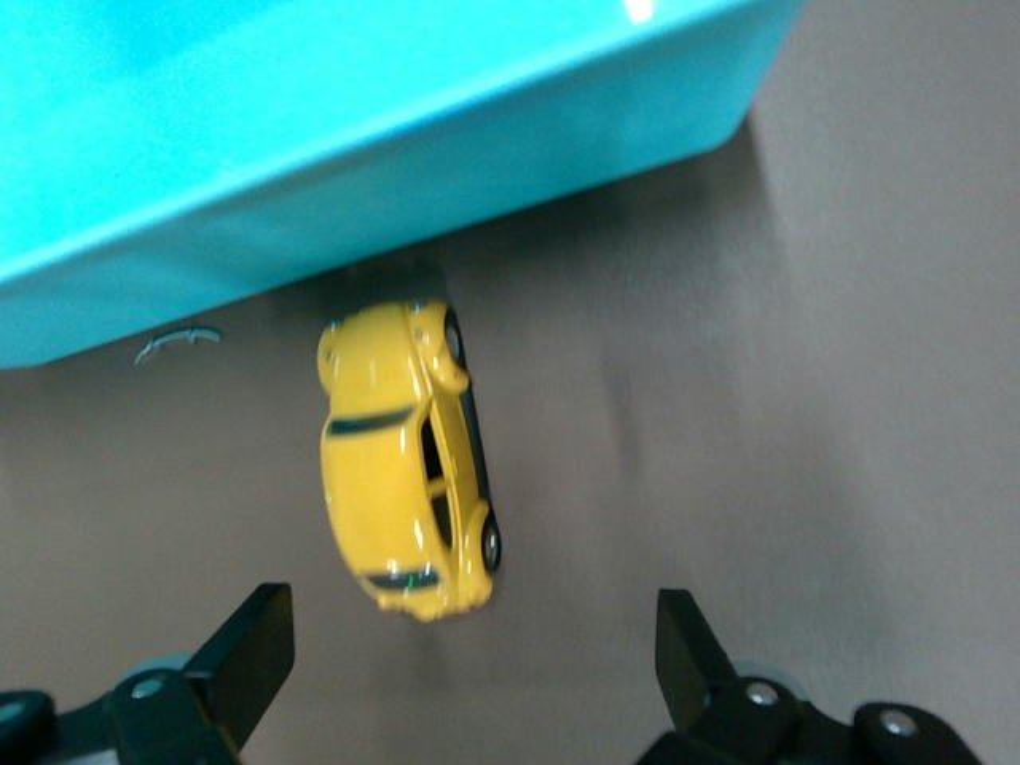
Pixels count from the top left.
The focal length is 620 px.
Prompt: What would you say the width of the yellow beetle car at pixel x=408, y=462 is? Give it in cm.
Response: 5.4 cm

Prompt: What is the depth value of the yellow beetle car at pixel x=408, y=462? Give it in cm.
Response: 19.0 cm

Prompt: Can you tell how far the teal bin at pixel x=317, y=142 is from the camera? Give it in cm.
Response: 11.7 cm

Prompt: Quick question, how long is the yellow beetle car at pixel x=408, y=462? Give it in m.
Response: 0.106 m

